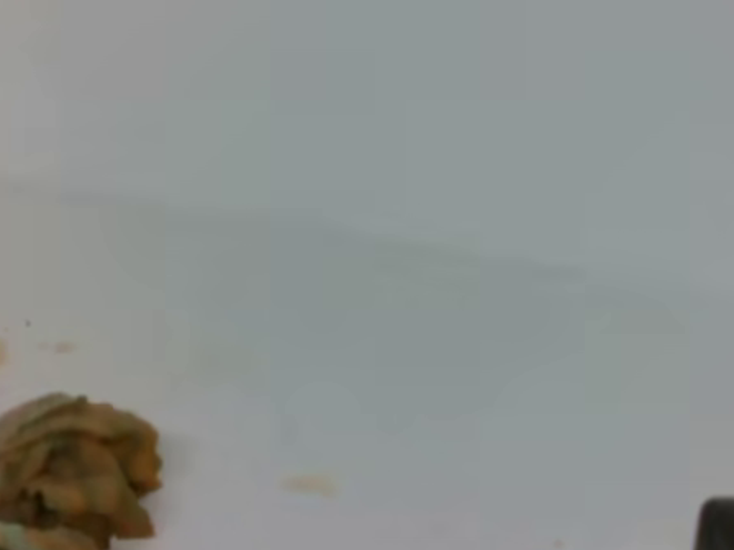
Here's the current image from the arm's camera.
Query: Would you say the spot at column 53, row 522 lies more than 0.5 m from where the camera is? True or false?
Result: false
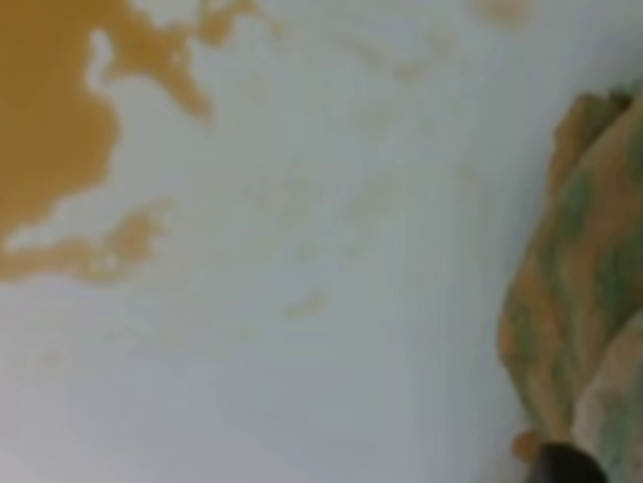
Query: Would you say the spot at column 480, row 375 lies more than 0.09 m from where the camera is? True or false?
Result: true
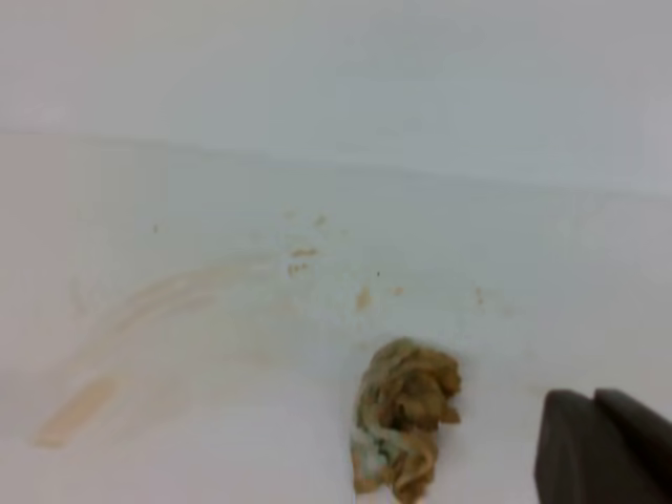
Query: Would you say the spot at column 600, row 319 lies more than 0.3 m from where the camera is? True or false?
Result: true
